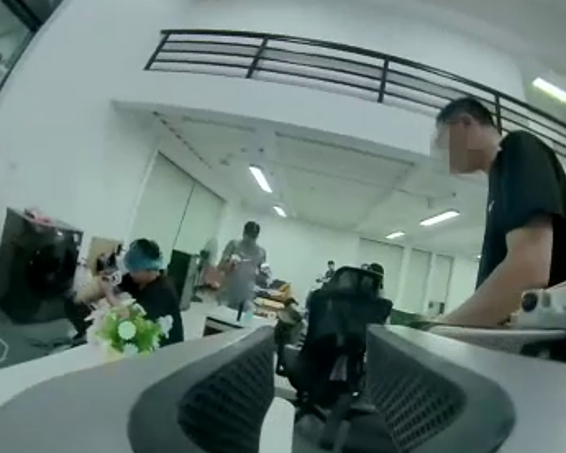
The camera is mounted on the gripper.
The z-distance from the camera to the surface at [166, 291] is 1.50 meters.
The distance from the camera to the surface at [478, 10] is 2.09 meters.
The range from the camera to the surface at [140, 199] is 3.61 meters.
Of the surface at [292, 46] and the surface at [189, 286], the shallower in depth is the surface at [292, 46].
In camera coordinates, the surface at [445, 5] has a depth of 2.26 meters.
The segment joining the surface at [478, 10] and the surface at [189, 286] has a length of 6.26 meters.
By my estimate, the surface at [191, 258] is 4.11 meters from the camera.
